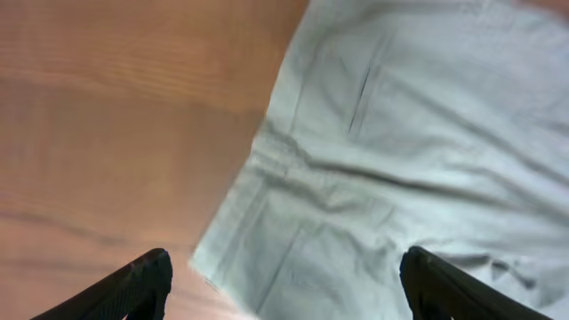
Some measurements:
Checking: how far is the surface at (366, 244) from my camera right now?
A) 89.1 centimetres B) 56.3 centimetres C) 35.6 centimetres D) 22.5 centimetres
C
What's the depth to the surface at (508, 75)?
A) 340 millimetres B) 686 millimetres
A
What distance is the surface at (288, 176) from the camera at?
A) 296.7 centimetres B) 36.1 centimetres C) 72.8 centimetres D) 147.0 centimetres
B
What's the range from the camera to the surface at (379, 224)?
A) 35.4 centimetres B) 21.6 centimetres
A
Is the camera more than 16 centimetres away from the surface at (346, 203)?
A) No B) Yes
B
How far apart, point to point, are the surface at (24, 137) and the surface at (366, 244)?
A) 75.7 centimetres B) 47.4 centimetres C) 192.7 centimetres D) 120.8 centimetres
B
